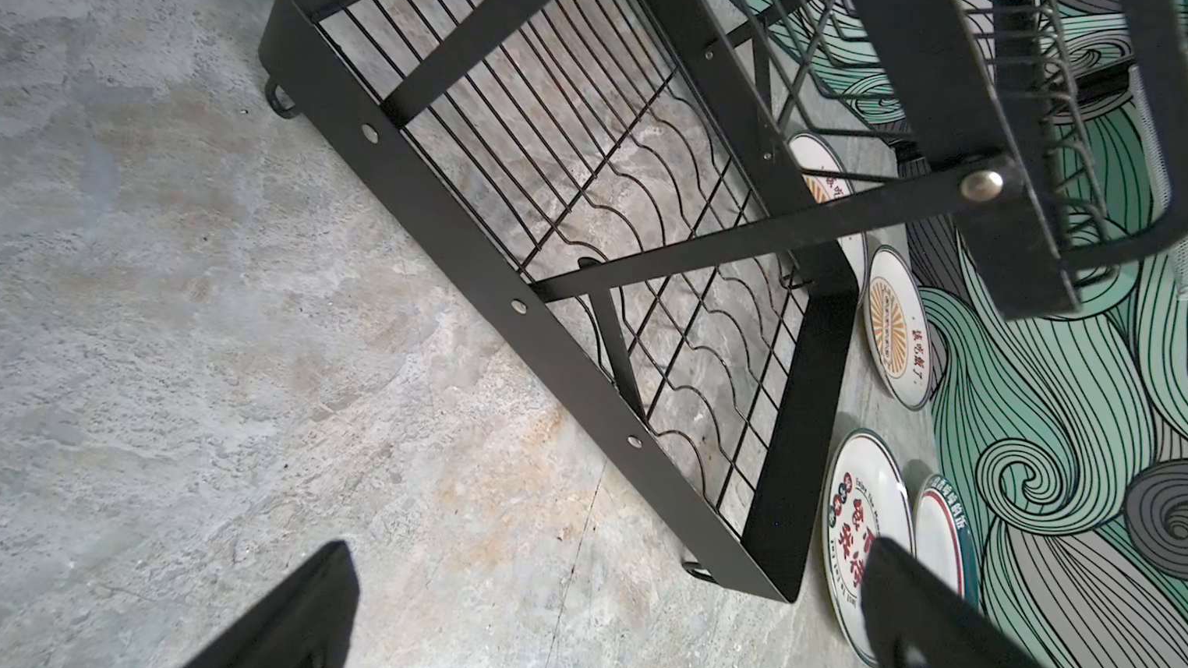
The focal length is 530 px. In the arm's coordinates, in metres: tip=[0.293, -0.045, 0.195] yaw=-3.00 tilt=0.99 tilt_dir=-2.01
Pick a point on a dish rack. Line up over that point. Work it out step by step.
Dish rack: pixel (560, 79)
Spot straight below the gripper: (324, 492)
Offset right in the image ≈ 0.110 m
Offset up in the image ≈ 0.243 m
Image right, in the arm's axes = (cos(yaw), sin(yaw)) = (cos(-3.00), sin(-3.00)) = (-0.990, -0.141)
Image up, in the arm's axes = (-sin(yaw), cos(yaw)) = (0.141, -0.990)
Move = offset right × image right + offset up × image up = 0.110 × (-0.990, -0.141) + 0.243 × (0.141, -0.990) = (-0.075, -0.256) m
New position = tip + move = (0.293, -0.045) + (-0.075, -0.256) = (0.218, -0.301) m
Distance to move = √((-0.075)² + (-0.256)²) = 0.267 m
Lined up already (within 0.02 m)? 0.267 ≥ 0.02, so no
